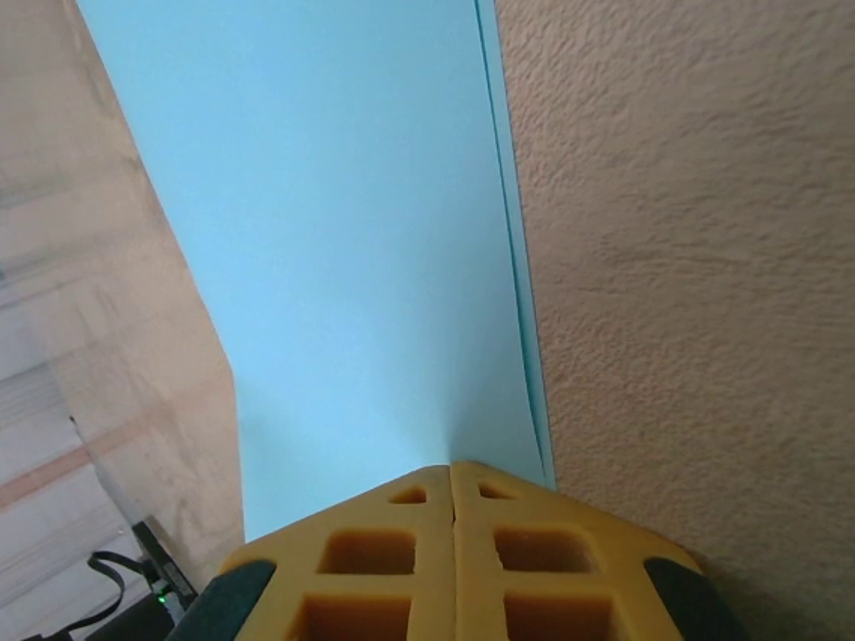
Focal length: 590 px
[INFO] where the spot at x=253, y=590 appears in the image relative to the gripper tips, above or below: below
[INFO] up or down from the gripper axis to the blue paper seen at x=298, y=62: up
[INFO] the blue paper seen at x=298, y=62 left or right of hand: left
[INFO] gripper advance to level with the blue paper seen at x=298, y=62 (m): 0.011
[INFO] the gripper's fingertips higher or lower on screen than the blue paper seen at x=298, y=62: lower
